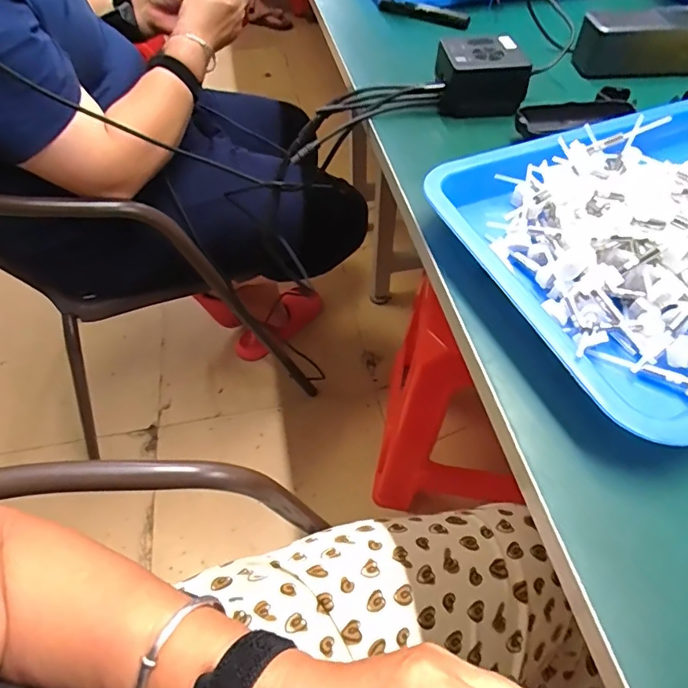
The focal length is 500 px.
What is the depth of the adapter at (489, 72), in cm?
50.0
